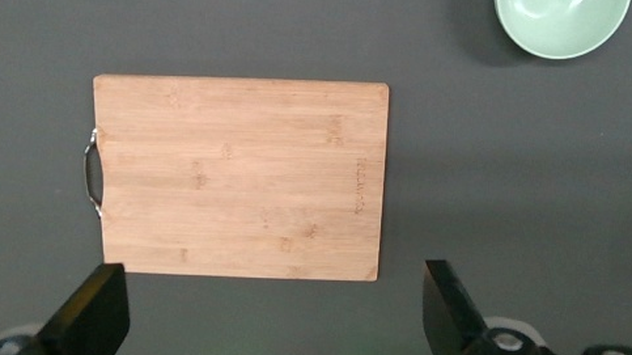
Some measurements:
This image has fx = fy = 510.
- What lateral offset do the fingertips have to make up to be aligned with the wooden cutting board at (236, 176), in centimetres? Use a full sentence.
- For the fingers to line up with the wooden cutting board at (236, 176), the hand should shift 7.5 centimeters left.
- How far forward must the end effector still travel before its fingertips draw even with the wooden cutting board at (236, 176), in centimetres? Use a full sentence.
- The forward distance from the fingertips along the tool axis to the wooden cutting board at (236, 176) is 42.1 centimeters.
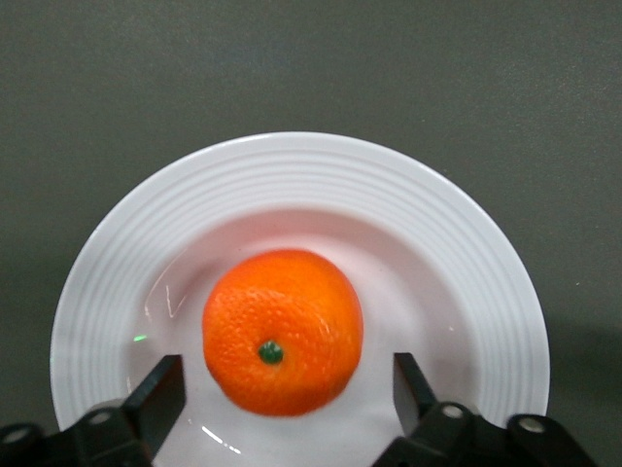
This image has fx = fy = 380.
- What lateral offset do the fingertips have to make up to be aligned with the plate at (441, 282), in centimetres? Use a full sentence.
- For the fingers to line up with the plate at (441, 282), the hand should shift 6.7 centimeters right.
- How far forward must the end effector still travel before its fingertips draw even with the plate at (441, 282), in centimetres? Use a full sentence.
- The forward distance from the fingertips along the tool axis to the plate at (441, 282) is 0.7 centimeters.
